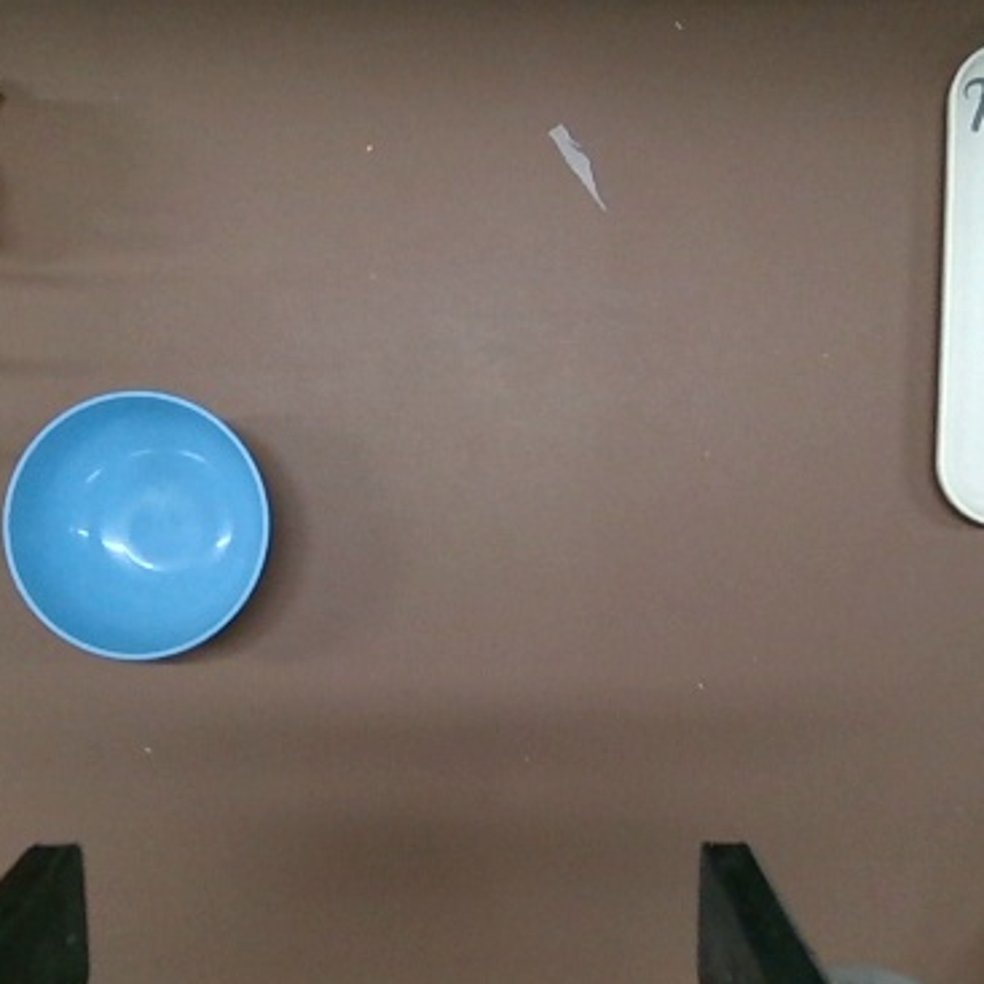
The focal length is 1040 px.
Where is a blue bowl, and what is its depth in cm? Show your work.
Location: (135, 521)
Edges: (136, 392), (136, 658)
Apparent size = 658 - 392 = 266 px
Physical size ≈ 13.5 cm
Depth = focal length * physical size / apparent size = 1040 * 13.5 / 266 = 52.8 cm
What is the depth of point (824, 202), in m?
0.567
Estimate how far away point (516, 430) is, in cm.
56.7
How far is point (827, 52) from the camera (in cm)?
57.0
